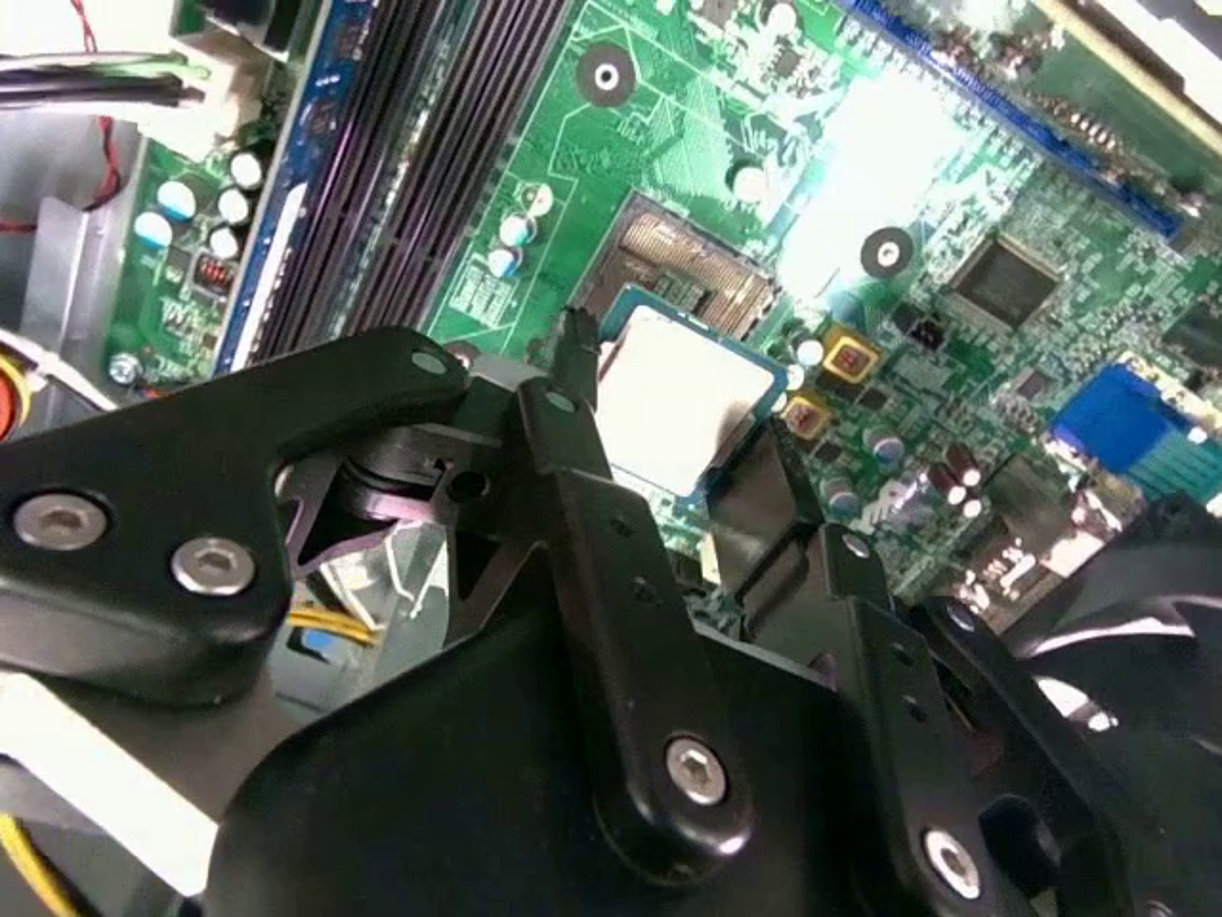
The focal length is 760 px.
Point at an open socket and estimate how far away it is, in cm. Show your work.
Position in the image: (692, 258)
Edges: (601, 243), (751, 332)
Span in pixels = √((751 − 601)² + (332 − 243)²) = 174 px
Actual span ≈ 4.2 cm
Distance from the camera = focal length × actual span / span in pixels = 760 × 4.2 / 174 = 18.3 cm
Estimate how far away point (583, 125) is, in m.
0.161
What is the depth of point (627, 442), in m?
0.153
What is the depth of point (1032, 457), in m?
0.204
